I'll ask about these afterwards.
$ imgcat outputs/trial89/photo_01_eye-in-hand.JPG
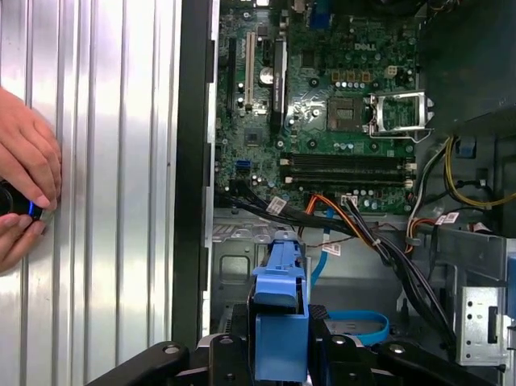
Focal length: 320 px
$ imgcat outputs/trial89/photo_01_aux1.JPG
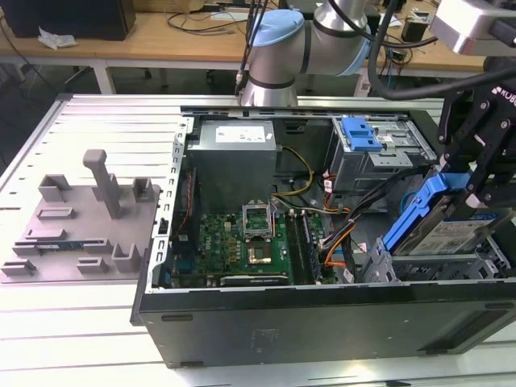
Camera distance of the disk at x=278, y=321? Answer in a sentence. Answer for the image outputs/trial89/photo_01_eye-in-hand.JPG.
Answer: The disk at x=278, y=321 lies at roughly 129 mm from the camera.
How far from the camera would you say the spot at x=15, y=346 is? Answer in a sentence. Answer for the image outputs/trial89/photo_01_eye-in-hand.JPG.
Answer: The distance between the lens and the spot at x=15, y=346 is 400 mm.
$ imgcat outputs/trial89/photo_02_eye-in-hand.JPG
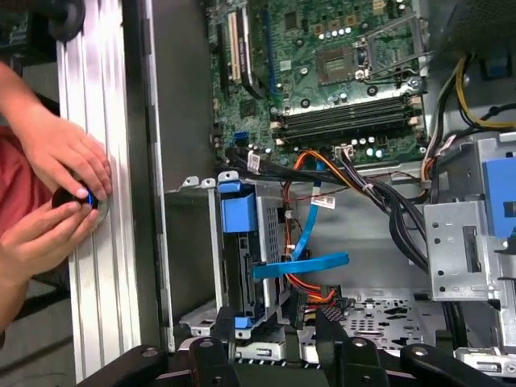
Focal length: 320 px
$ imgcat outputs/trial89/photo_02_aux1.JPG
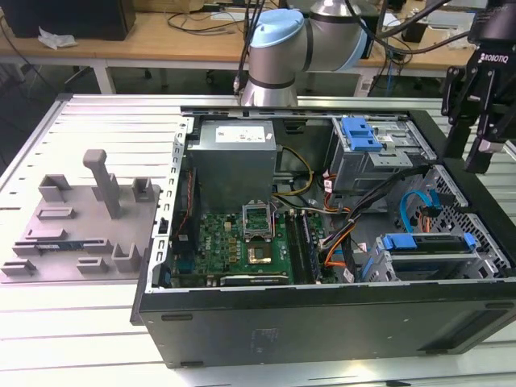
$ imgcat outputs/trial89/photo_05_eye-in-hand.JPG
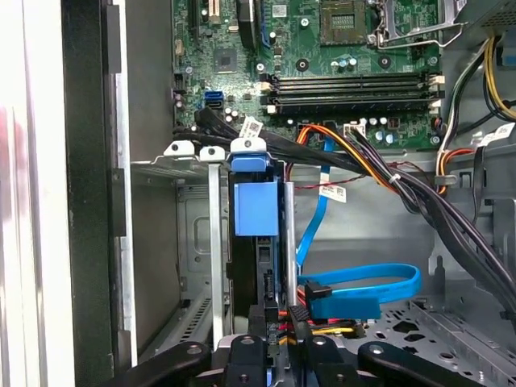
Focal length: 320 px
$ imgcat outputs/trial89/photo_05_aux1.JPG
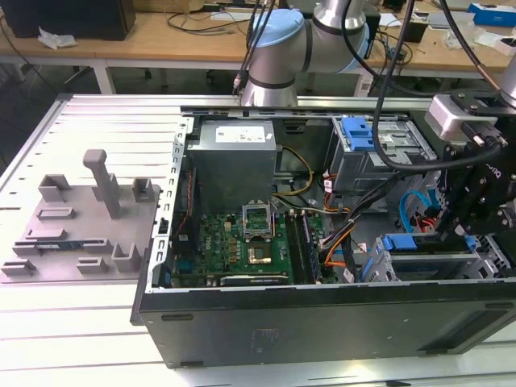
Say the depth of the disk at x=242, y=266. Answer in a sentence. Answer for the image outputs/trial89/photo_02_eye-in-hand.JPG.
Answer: Along the camera's viewing axis, the disk at x=242, y=266 is 254 mm out.
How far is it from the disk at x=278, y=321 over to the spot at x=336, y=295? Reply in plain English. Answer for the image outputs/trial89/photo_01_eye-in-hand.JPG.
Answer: Straight-line distance, the disk at x=278, y=321 to the spot at x=336, y=295: 300 mm.
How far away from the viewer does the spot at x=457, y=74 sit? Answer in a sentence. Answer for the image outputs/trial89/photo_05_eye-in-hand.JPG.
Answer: As far as I can tell, the spot at x=457, y=74 is 297 mm from the camera.
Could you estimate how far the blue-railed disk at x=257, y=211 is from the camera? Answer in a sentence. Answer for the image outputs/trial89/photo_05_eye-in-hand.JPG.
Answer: The picture puts the blue-railed disk at x=257, y=211 at a depth of 157 mm.
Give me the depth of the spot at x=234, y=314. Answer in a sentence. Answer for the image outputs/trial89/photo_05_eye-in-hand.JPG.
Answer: The distance between the lens and the spot at x=234, y=314 is 163 mm.
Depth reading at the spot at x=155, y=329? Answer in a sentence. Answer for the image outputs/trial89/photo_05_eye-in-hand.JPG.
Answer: The distance from the camera to the spot at x=155, y=329 comes out to 217 mm.
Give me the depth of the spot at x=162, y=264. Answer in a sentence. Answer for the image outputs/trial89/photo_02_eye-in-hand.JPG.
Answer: Along the camera's viewing axis, the spot at x=162, y=264 is 261 mm out.
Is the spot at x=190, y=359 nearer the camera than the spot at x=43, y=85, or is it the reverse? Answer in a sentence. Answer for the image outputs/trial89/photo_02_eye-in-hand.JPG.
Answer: Out of the spot at x=190, y=359 and the spot at x=43, y=85, closest to the camera is the spot at x=190, y=359.
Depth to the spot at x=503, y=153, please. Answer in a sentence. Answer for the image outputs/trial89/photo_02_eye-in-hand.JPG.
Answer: From where the picture was taken, the spot at x=503, y=153 is about 190 mm away.
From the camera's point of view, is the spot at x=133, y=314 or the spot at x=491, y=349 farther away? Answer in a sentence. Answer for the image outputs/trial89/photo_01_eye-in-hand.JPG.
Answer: Of the spot at x=491, y=349 and the spot at x=133, y=314, the one sitting further away is the spot at x=133, y=314.
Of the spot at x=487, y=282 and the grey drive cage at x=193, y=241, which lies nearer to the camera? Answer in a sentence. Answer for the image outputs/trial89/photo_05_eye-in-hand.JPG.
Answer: Of the spot at x=487, y=282 and the grey drive cage at x=193, y=241, the one in front from the camera's view is the spot at x=487, y=282.
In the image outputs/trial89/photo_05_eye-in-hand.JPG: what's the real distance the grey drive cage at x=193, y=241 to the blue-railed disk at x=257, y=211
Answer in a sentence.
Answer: As the crow flies, the grey drive cage at x=193, y=241 to the blue-railed disk at x=257, y=211 is 173 mm.
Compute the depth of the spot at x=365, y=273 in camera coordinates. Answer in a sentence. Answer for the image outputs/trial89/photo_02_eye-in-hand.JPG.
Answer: The range from the camera to the spot at x=365, y=273 is 368 mm.
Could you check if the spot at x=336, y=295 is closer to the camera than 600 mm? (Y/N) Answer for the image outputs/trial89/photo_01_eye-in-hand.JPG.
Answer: Y.
